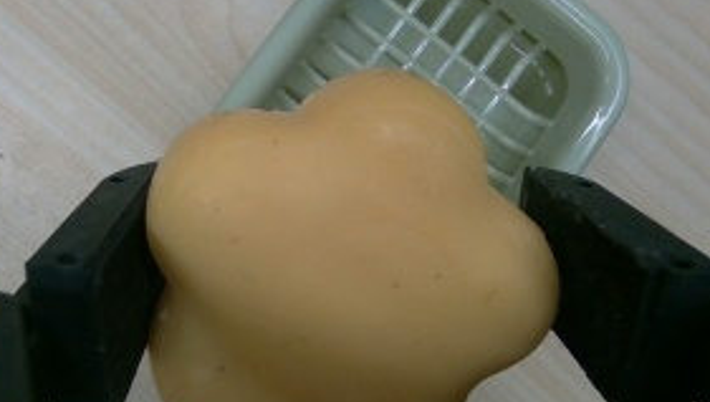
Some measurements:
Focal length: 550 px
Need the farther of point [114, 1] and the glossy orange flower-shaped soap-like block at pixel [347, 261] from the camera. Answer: point [114, 1]
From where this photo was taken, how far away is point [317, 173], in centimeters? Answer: 7.4 cm
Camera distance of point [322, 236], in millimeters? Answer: 74 mm
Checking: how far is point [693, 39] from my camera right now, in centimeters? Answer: 19.2 cm
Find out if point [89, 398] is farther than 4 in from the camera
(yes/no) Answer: no
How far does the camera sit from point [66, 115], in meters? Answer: 0.151 m
